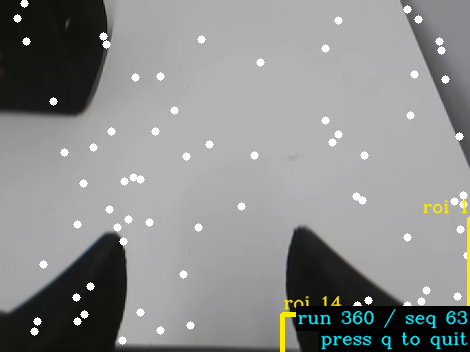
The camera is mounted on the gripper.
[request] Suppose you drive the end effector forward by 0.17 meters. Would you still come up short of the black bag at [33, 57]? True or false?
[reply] True.
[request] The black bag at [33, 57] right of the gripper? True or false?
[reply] False.
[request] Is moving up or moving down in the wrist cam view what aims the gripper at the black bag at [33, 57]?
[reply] Up.
